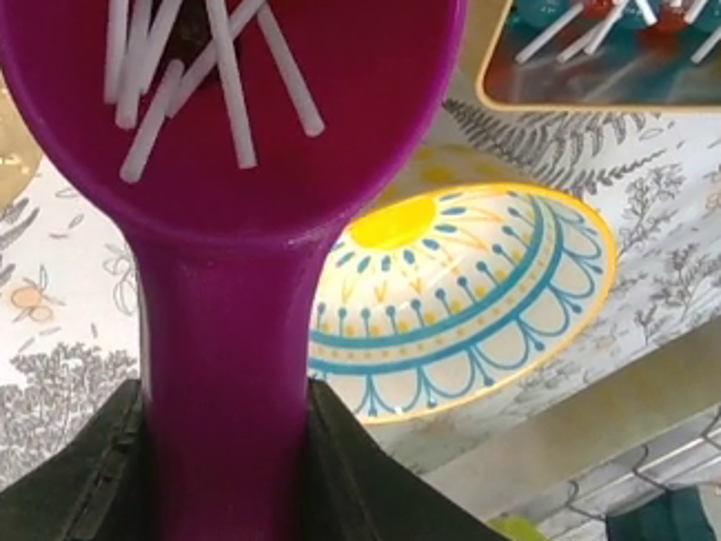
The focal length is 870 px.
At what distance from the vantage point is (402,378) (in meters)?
0.330

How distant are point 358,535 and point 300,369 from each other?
0.038 meters

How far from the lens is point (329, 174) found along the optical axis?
110 millimetres

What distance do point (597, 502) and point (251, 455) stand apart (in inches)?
15.54

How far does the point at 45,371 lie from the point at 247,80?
0.853 ft

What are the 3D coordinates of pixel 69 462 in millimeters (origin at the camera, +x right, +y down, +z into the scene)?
(-34, 22, 98)

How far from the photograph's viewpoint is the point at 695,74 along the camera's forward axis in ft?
0.865

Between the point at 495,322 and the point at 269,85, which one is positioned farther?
the point at 495,322

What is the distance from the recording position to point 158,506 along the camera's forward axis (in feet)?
0.380

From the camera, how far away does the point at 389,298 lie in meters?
0.334

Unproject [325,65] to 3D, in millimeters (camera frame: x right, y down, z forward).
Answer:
(-5, -26, 113)

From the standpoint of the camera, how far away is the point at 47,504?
0.084 metres

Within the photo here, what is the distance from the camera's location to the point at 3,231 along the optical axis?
10.85 inches

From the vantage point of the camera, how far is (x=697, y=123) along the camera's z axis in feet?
1.091

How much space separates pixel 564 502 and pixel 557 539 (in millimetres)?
51

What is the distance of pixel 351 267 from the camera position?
12.63 inches

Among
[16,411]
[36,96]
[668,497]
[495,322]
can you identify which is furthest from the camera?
[668,497]

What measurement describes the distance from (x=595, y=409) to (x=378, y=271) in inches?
4.14

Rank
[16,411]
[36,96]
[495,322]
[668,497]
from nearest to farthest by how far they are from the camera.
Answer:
1. [36,96]
2. [495,322]
3. [16,411]
4. [668,497]

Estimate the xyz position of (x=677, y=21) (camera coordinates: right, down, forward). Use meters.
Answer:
(0.090, -0.072, 0.266)

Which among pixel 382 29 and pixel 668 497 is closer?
pixel 382 29

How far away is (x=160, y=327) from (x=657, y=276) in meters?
0.335

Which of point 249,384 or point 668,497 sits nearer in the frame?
point 249,384
